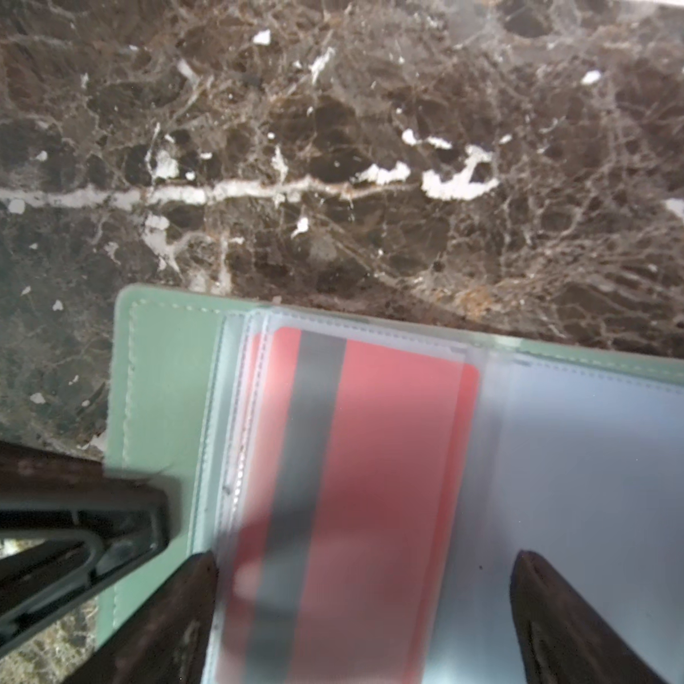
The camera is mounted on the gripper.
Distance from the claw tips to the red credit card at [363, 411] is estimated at 3.7 cm.
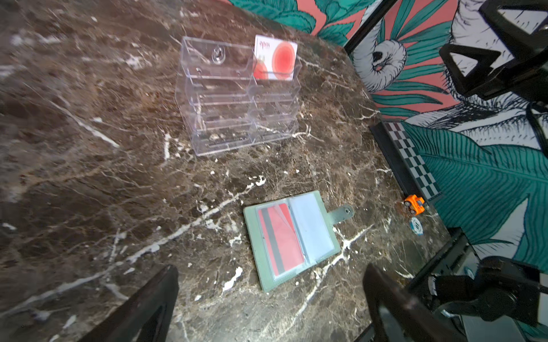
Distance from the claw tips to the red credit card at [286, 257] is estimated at 19.6 cm.
